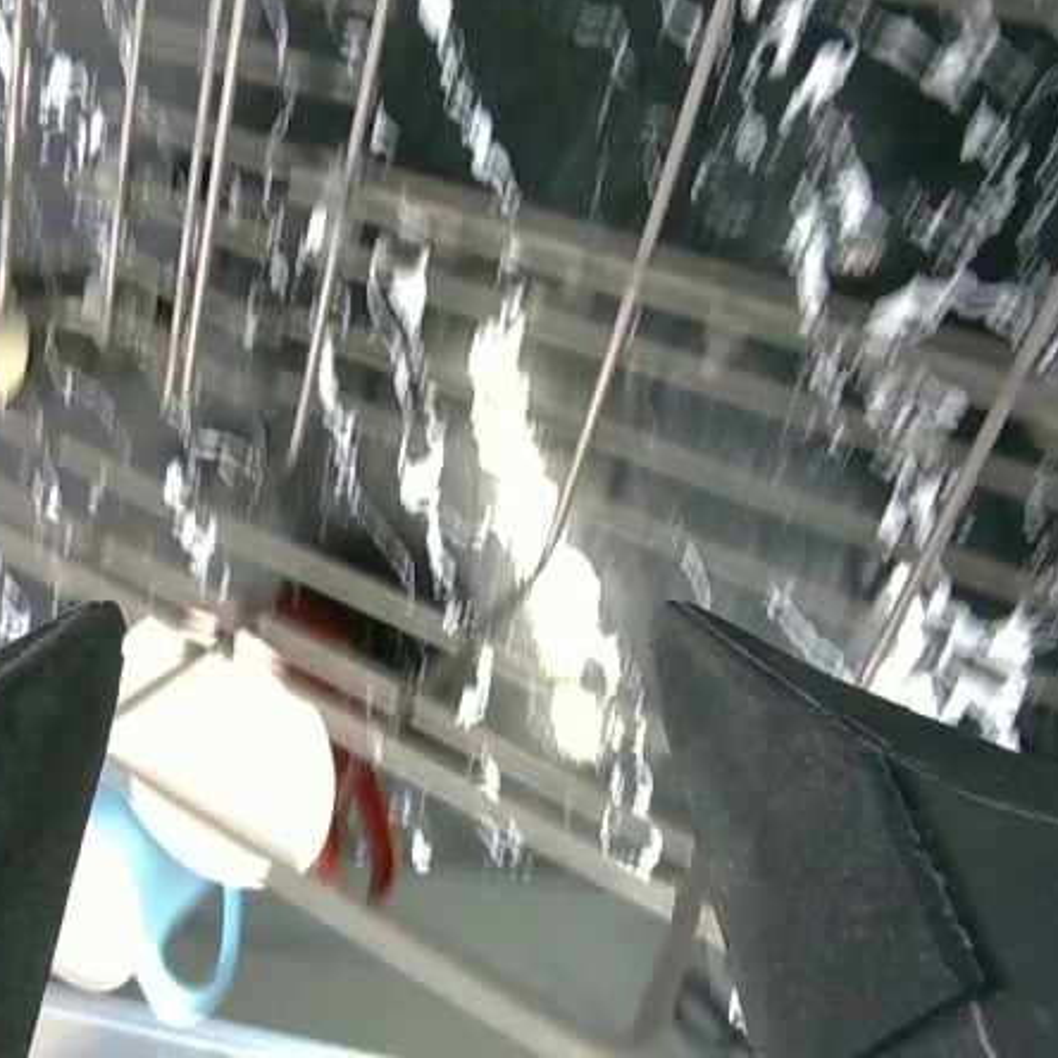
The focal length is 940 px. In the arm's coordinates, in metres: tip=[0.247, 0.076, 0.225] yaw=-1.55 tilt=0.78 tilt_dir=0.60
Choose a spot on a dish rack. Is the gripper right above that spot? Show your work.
Dish rack: pixel (627, 272)
Going straight down, the gripper lands at: (680, 422)
Error right in the image ≈ -0.021 m
Error up in the image ≈ 0.051 m
Image right, in the arm's axes = (cos(yaw), sin(yaw)) = (cos(-1.55), sin(-1.55)) = (0.021, -1.000)
Image up, in the arm's axes = (-sin(yaw), cos(yaw)) = (1.000, 0.021)
Move = error right × image right + error up × image up = -0.021 × (0.021, -1.000) + 0.051 × (1.000, 0.021) = (0.051, 0.022) m
New position = tip + move = (0.247, 0.076) + (0.051, 0.022) = (0.298, 0.098) m
Distance to move = √(0.051² + 0.022²) = 0.056 m
Lined up (within 0.02 m)? 0.056 ≥ 0.02, so no
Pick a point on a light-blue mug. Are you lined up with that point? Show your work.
Light-blue mug: pixel (165, 885)
Going straight down, the gripper lands at: (680, 422)
Error right in the image ≈ -0.186 m
Error up in the image ≈ -0.202 m
Image right, in the arm's axes = (cos(yaw), sin(yaw)) = (cos(-1.55), sin(-1.55)) = (0.021, -1.000)
Image up, in the arm's axes = (-sin(yaw), cos(yaw)) = (1.000, 0.021)
Move = error right × image right + error up × image up = -0.186 × (0.021, -1.000) + (-0.202) × (1.000, 0.021) = (-0.206, 0.182) m
New position = tip + move = (0.247, 0.076) + (-0.206, 0.182) = (0.041, 0.258) m
Distance to move = √((-0.206)² + 0.182²) = 0.275 m
Lined up (within 0.02 m)? 0.275 ≥ 0.02, so no
